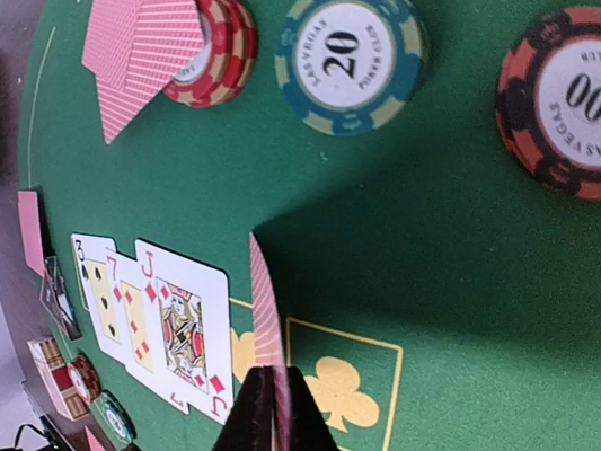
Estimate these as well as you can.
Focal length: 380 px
Which way does the blue disc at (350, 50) slide in the picture if it's pulled away from the pink-backed card at (167, 42), left or right?
Answer: Right.
To increase the gap between the blue disc and the pink-backed card at (167, 42) by moving only the blue disc, do I sweep it left or right in the image?
Answer: Right.
